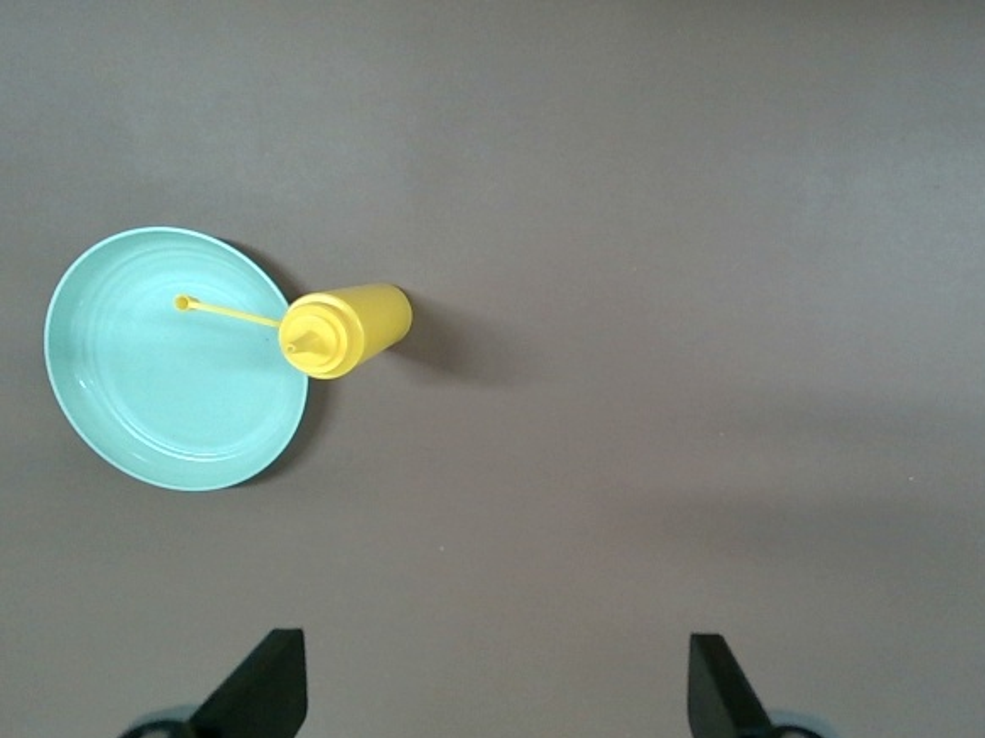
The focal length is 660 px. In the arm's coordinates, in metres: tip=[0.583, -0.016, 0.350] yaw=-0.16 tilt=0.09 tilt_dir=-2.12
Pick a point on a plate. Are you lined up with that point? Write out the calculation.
Plate: pixel (187, 398)
Going straight down, the gripper lands at: (541, 398)
Error right in the picture ≈ -0.276 m
Error up in the picture ≈ 0.002 m
Picture right, in the arm's axes = (cos(yaw), sin(yaw)) = (cos(-0.16), sin(-0.16)) = (0.987, -0.159)
Picture up, in the arm's axes = (-sin(yaw), cos(yaw)) = (0.159, 0.987)
Move = error right × picture right + error up × picture up = -0.276 × (0.987, -0.159) + 0.002 × (0.159, 0.987) = (-0.272, 0.046) m
Target = tip + move = (0.583, -0.016) + (-0.272, 0.046) = (0.311, 0.030) m
Distance to move = √((-0.272)² + 0.046²) = 0.276 m
Lined up (within 0.02 m)? 0.276 ≥ 0.02, so no
